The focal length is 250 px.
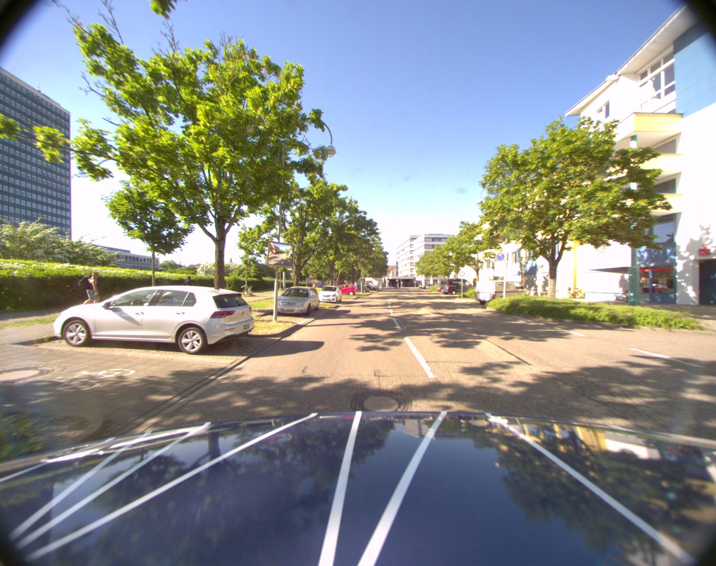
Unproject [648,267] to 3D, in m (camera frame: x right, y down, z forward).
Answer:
(21.71, -1.38, 18.86)

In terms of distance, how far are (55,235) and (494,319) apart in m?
37.9

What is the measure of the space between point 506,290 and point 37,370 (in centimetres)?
2305

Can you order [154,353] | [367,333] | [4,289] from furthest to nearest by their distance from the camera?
[4,289] → [367,333] → [154,353]

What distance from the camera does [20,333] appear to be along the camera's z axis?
6.75 meters

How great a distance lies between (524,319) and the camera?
1267 centimetres

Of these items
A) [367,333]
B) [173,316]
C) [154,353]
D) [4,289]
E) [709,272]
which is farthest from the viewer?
[709,272]

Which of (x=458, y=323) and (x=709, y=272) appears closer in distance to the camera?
(x=458, y=323)

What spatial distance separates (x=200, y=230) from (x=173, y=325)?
4893mm

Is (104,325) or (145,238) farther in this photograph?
(145,238)

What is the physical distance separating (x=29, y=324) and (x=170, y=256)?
5.74m

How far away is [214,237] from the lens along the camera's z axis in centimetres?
935

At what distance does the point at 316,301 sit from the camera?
14.7 meters

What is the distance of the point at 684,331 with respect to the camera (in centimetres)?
880

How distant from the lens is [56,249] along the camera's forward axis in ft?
82.5

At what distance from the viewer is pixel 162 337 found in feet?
17.8

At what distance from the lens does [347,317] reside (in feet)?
44.8

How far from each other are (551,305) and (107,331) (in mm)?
17345

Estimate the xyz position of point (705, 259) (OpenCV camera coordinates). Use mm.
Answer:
(21868, -1635, 15898)

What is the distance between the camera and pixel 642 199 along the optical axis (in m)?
11.4

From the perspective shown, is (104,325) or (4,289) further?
(4,289)

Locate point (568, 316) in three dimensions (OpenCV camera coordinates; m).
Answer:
(9.33, 1.35, 11.25)

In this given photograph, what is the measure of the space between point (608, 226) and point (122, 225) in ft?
69.3
